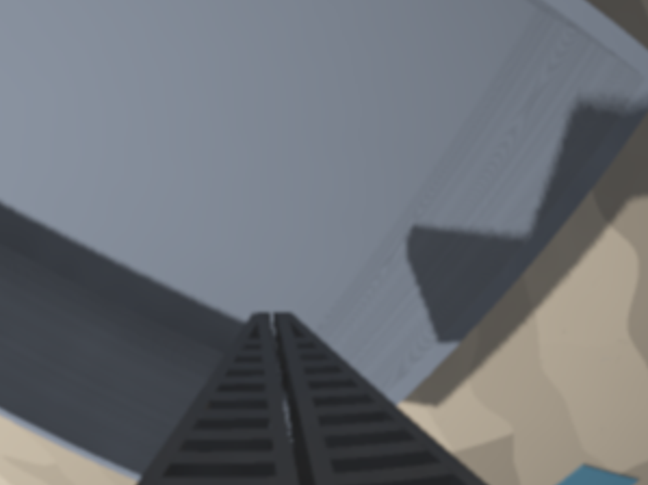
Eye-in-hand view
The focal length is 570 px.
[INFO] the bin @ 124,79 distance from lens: 20.1 cm
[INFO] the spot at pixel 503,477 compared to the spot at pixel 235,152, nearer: the spot at pixel 235,152
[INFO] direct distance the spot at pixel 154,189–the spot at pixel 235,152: 4.0 cm
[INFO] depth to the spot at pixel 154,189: 22.8 cm
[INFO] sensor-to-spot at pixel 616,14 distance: 18.2 cm
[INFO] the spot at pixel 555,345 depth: 27.1 cm
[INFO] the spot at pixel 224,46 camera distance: 19.4 cm
